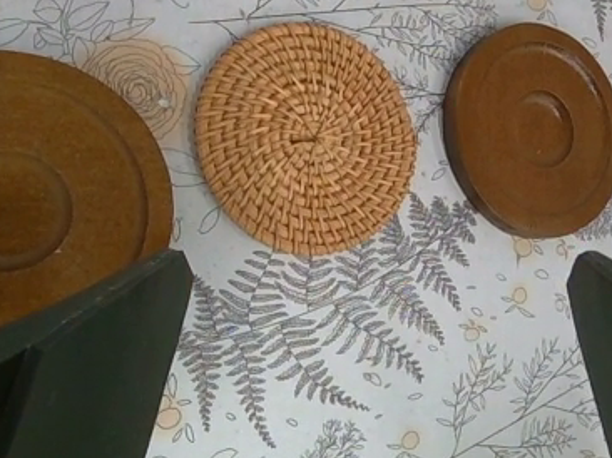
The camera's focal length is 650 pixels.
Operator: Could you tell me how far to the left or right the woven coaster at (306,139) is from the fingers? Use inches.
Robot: Looks like 1.3 inches to the left.
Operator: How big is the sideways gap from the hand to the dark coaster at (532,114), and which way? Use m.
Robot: My estimate is 0.075 metres to the right.
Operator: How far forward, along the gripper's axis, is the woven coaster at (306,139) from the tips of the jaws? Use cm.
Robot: 10.8 centimetres in the pointing direction.
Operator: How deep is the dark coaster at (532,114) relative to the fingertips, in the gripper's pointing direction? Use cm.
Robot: 15.8 centimetres forward.
